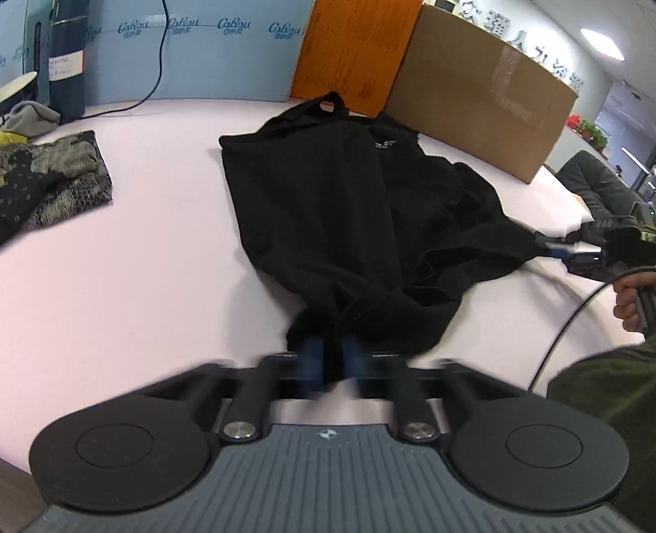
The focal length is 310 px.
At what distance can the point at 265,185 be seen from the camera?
0.292 metres

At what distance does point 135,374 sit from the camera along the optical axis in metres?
0.148

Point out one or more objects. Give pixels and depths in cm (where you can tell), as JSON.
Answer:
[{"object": "orange box", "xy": [349, 53], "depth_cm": 49.1}, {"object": "black garment", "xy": [328, 197]}, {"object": "patterned dark garment", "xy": [49, 181]}, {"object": "pink table", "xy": [144, 287], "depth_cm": 18.9}, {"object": "cardboard box", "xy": [484, 103], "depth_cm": 52.4}, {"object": "blue box", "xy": [185, 49], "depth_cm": 37.6}]

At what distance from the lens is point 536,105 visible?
49.7 cm

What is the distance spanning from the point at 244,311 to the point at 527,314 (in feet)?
0.965

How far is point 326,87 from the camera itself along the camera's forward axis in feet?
1.781

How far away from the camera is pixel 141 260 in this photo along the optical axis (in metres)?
0.204

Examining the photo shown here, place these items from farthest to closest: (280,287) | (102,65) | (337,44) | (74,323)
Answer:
(337,44)
(102,65)
(280,287)
(74,323)

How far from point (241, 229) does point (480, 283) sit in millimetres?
243

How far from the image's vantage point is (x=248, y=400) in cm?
7.2

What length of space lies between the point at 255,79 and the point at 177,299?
0.461 m

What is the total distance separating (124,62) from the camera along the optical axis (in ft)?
1.129

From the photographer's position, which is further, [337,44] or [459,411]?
[337,44]

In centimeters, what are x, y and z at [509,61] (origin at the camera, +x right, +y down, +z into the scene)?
(37.7, -43.8, 44.6)

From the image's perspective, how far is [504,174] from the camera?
62.2cm

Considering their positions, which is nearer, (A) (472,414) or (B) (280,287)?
(A) (472,414)

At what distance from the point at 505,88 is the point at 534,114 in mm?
96

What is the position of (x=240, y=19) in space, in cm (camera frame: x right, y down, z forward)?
(-14.6, -41.7, 36.8)
